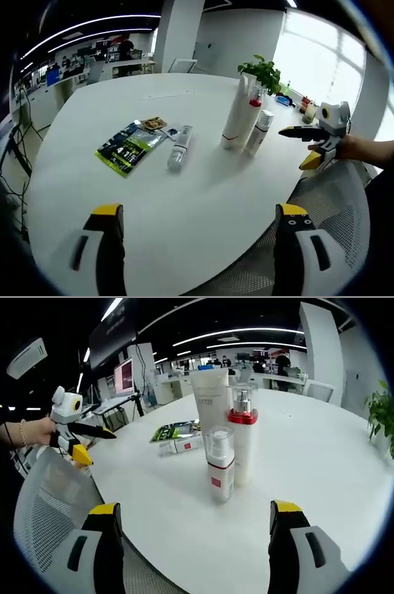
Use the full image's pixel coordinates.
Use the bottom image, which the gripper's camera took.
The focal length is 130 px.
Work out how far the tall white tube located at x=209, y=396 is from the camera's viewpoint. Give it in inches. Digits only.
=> 6.9
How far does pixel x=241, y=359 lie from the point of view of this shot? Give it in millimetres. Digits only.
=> 4413
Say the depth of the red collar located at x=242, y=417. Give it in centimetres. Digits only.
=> 15.1
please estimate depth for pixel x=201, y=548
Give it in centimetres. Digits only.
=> 13.8
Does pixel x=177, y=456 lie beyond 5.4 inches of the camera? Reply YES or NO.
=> YES
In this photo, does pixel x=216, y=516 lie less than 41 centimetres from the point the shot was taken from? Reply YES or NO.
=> YES
